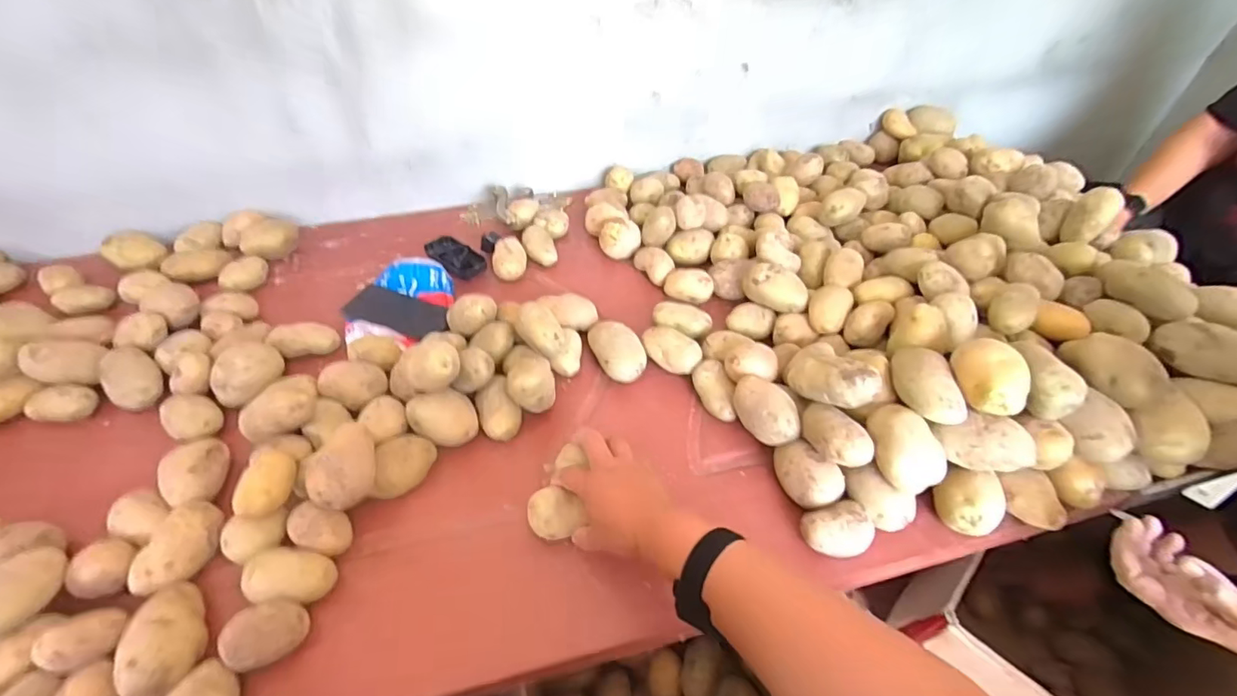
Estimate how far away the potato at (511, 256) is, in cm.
82.4
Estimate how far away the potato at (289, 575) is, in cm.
50.1
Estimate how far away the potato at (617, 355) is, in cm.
70.2
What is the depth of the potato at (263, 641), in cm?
46.8
